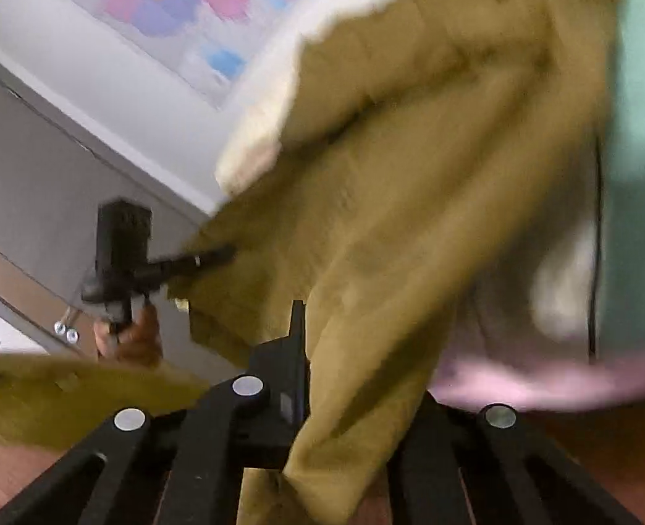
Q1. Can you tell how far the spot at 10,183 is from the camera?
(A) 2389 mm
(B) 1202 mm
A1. (B) 1202 mm

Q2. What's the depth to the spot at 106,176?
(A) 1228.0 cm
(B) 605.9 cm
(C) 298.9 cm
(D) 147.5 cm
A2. (D) 147.5 cm

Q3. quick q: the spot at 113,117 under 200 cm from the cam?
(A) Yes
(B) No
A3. (A) Yes

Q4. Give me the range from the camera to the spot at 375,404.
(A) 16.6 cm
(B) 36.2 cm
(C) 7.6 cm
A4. (C) 7.6 cm

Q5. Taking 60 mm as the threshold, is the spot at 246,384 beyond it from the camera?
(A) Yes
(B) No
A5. (A) Yes

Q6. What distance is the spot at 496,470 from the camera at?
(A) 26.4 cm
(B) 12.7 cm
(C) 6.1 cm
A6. (C) 6.1 cm

